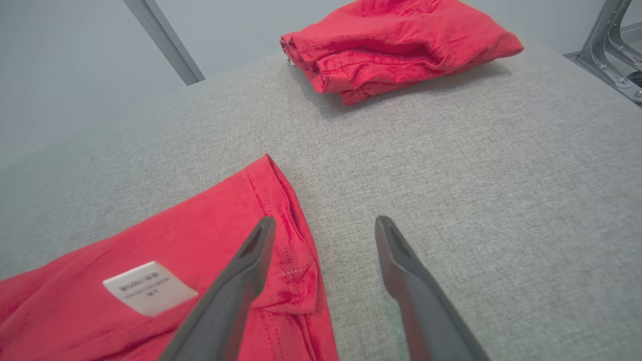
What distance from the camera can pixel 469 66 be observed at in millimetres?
191

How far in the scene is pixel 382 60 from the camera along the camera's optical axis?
0.182 m

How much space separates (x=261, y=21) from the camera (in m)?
0.512

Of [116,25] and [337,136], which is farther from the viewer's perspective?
[116,25]

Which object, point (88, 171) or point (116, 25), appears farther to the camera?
point (116, 25)

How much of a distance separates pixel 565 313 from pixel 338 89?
0.176 m

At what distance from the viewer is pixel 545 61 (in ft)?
0.639

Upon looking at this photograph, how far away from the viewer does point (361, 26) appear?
0.613 feet

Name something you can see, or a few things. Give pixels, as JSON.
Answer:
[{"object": "white label", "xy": [146, 289]}]

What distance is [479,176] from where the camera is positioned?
145 mm

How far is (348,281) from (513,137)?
0.141 meters

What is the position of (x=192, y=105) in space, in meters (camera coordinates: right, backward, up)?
(-0.146, -0.280, 0.109)

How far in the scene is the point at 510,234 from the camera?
0.124 metres

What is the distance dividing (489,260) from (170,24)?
2.213 feet

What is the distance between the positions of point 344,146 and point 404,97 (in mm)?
68

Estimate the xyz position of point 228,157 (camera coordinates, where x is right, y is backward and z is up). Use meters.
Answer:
(-0.074, -0.201, 0.035)

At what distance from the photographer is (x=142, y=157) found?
0.233 meters

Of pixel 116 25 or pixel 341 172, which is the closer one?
pixel 341 172
